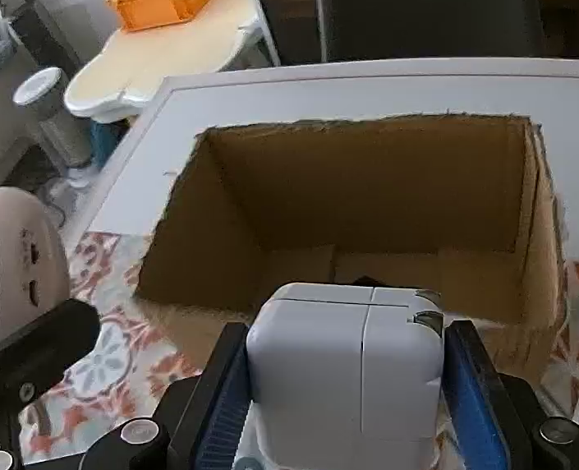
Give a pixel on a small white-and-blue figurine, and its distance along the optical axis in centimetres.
I can't find the small white-and-blue figurine in this picture.

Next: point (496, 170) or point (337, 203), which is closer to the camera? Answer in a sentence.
Weighing point (496, 170) against point (337, 203) for camera distance, the nearer is point (496, 170).

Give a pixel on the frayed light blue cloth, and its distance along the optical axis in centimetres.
I don't see the frayed light blue cloth anywhere in the frame.

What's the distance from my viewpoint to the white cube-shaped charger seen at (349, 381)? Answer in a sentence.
The white cube-shaped charger seen at (349, 381) lies at roughly 10.0 cm from the camera.

